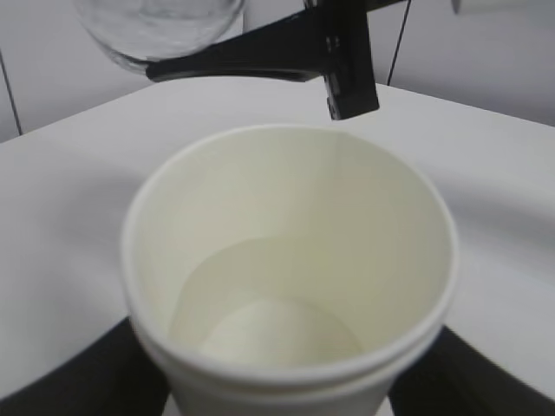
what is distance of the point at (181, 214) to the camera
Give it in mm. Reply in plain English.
Looking through the camera, the point at (181, 214) is about 111 millimeters away.

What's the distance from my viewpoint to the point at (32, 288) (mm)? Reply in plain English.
The point at (32, 288) sits 245 millimeters from the camera.

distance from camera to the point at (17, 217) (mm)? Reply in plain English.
The point at (17, 217) is at a depth of 298 millimeters.

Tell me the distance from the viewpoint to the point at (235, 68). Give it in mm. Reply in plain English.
The depth at the point at (235, 68) is 202 millimeters.

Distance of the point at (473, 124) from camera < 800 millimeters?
Yes

